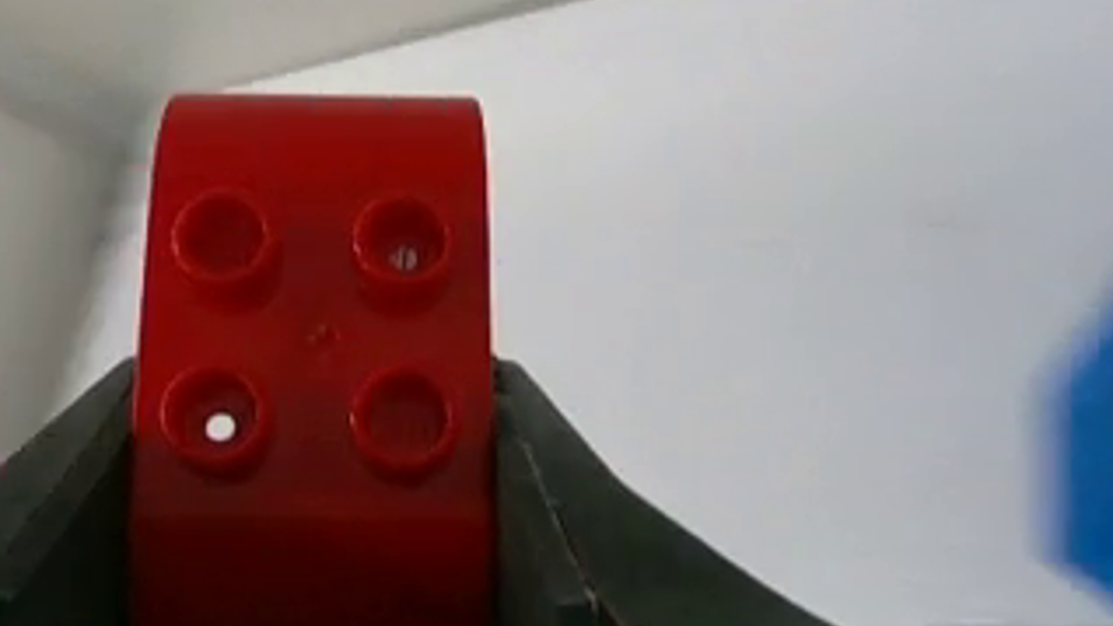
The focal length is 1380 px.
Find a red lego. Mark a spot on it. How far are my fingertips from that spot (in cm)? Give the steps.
Where the fingertips would meet: pixel (319, 394), depth ≈ 14.9 cm
Red lego: pixel (316, 533), depth ≈ 11.5 cm
Forward = object depth - fingertip depth = 11.5 - 14.9 = -3.4 cm
Right of the fingertips ≈ 0.1 cm
Down from the fingertips ≈ 0.7 cm
Distance = sqrt(forward^2 + right^2 + down^2) = sqrt((-3.4)^2 + 0.1^2 + 0.7^2) = 3.5 cm
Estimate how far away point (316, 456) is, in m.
0.118
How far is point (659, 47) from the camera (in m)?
0.622
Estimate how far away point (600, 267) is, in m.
0.596
